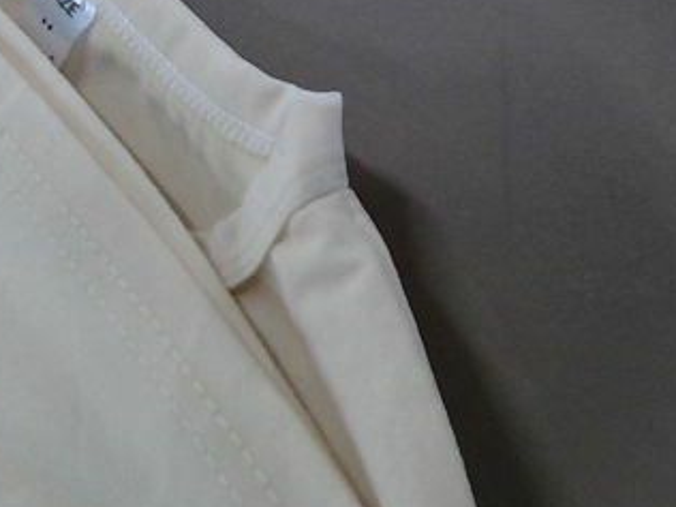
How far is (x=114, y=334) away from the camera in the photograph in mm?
211

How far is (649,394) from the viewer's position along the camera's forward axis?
0.20m

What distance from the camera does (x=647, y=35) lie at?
0.20 metres

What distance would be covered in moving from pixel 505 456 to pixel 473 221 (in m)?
0.05

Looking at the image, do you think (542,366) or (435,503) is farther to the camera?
(542,366)

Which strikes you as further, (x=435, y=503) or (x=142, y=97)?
(x=142, y=97)

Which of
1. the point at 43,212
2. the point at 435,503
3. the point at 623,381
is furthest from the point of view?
the point at 43,212

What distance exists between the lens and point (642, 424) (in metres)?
0.20

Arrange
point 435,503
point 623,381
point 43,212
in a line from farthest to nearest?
1. point 43,212
2. point 623,381
3. point 435,503

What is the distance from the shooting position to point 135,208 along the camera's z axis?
8.30 inches

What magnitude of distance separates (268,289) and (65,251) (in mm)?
48

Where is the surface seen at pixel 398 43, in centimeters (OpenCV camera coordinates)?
(1.3, -4.5, 21.2)

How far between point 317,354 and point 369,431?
1.9cm

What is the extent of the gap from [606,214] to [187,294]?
0.284ft

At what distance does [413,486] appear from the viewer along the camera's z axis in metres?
0.18

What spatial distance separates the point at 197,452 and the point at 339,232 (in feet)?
0.17

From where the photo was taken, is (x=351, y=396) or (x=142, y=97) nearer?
(x=351, y=396)

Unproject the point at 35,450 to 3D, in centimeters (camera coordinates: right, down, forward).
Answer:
(-6.7, 4.4, 22.5)

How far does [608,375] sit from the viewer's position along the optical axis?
7.84 inches

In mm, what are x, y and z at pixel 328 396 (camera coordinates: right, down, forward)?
(-2, 27, 192)

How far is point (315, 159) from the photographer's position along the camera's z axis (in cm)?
20.2

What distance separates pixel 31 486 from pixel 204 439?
0.173 feet

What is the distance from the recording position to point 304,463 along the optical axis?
19.0 centimetres
